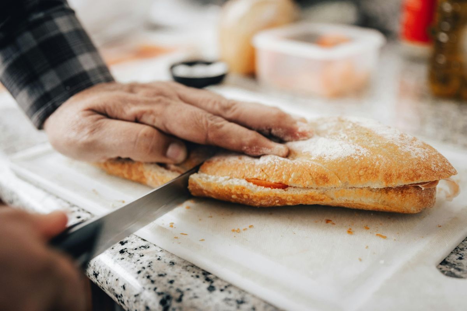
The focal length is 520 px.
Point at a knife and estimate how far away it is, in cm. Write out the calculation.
Position in the image: (121, 220)
Edges: (64, 251), (201, 163)
Size in the image = sqrt((201 - 64)^2 + (251 - 163)^2) = 163 px
Actual size: about 10.8 cm
Depth = focal length * actual size / size in the image = 520 * 10.8 / 163 = 34.5 cm
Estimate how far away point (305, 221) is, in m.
0.376
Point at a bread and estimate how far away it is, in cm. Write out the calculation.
Position in the image: (315, 170)
Edges: (96, 164), (452, 167)
Size in the image = sqrt((452 - 96)^2 + (167 - 164)^2) = 356 px
Actual size: about 25.6 cm
Depth = focal length * actual size / size in the image = 520 * 25.6 / 356 = 37.4 cm
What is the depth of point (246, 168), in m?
0.386
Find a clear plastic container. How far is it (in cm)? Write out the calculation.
Position in the image: (317, 58)
Edges: (257, 59), (377, 56)
Size in the image = sqrt((377 - 257)^2 + (59 - 56)^2) = 120 px
Actual size: about 14.4 cm
Depth = focal length * actual size / size in the image = 520 * 14.4 / 120 = 62.4 cm
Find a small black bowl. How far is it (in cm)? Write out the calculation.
Position in the image: (197, 79)
Edges: (170, 72), (223, 77)
Size in the image = sqrt((223 - 170)^2 + (77 - 72)^2) = 53 px
Actual size: about 6.4 cm
Depth = focal length * actual size / size in the image = 520 * 6.4 / 53 = 62.8 cm
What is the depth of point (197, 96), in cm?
42.9
